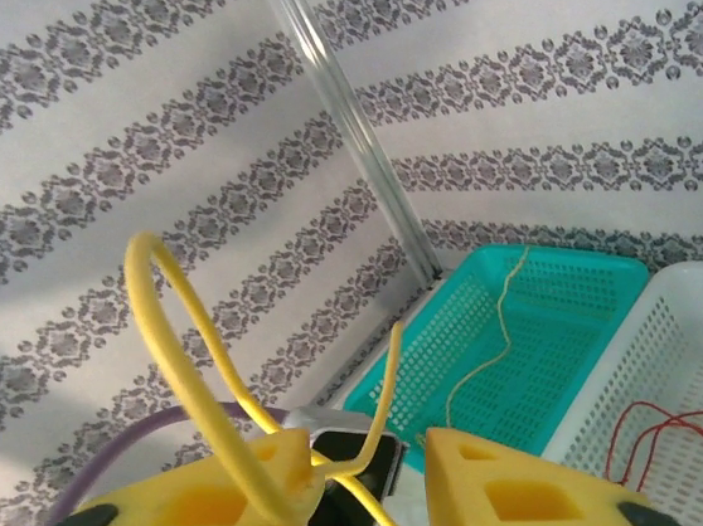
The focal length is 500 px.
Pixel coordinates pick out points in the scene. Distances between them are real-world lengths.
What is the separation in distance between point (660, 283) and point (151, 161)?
25.51 inches

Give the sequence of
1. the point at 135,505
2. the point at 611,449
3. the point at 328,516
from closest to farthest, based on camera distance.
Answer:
1. the point at 135,505
2. the point at 328,516
3. the point at 611,449

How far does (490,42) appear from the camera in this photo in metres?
0.591

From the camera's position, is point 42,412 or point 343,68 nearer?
point 42,412

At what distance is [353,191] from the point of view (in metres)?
0.879

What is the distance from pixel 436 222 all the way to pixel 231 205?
0.370m

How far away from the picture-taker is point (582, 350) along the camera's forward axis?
0.646 meters

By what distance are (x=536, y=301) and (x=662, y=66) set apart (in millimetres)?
359

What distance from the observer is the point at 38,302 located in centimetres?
61.0

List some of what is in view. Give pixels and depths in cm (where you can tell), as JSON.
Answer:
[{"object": "red cable", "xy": [678, 422]}, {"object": "thin yellow cable", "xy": [508, 344]}, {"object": "teal basket", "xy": [554, 257], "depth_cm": 67.0}]

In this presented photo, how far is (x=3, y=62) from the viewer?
0.561m

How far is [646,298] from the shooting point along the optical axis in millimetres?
538

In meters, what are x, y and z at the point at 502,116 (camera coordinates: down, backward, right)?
(-0.195, -0.652, 0.200)

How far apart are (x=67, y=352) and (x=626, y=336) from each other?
0.667m

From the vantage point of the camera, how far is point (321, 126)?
82.2cm

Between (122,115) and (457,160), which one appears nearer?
(122,115)

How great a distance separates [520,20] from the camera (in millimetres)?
549

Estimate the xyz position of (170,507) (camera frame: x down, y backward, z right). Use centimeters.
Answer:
(3.2, -6.6, -2.4)
